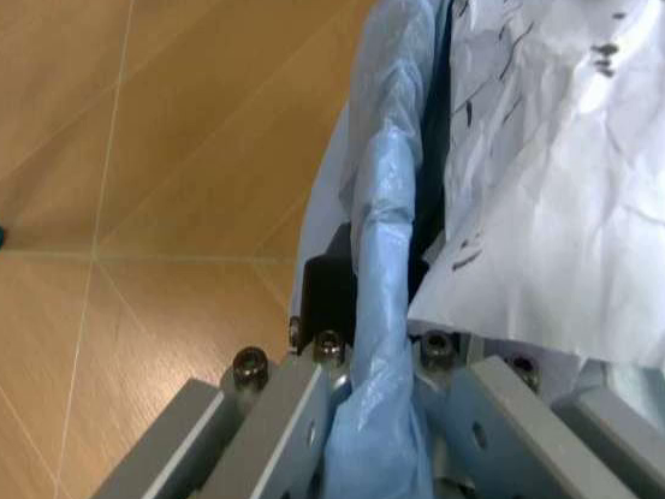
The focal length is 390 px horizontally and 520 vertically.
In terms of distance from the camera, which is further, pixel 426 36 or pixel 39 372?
pixel 39 372

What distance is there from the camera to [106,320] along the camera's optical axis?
465 millimetres

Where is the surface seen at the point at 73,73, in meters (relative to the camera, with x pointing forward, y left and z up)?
(0.538, 0.362, 0.185)

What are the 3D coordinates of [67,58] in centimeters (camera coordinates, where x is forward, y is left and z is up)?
(54.3, 37.5, 20.3)

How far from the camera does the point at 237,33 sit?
0.59m

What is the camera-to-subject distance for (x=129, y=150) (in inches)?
20.55

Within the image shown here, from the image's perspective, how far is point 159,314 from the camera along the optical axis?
0.47m

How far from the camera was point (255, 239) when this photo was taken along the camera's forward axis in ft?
1.69

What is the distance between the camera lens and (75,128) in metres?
0.52

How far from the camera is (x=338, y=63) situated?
0.60 m

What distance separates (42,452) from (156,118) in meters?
0.33

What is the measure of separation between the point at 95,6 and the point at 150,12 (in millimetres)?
79

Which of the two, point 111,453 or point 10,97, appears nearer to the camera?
point 111,453

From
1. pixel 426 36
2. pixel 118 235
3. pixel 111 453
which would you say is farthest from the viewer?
pixel 118 235

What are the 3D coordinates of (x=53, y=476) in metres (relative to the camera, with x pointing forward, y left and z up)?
(0.417, 0.302, -0.185)

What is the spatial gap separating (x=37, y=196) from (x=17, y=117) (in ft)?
0.32

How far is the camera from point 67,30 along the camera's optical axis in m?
0.55

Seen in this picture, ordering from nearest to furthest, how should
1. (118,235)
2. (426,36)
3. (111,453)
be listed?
1. (426,36)
2. (111,453)
3. (118,235)

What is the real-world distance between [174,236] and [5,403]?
8.91 inches

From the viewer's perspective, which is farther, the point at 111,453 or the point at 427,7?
the point at 111,453

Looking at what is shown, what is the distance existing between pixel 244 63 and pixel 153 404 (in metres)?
0.38

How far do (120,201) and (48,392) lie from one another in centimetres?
18.7

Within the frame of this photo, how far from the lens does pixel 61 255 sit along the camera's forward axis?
0.48 m
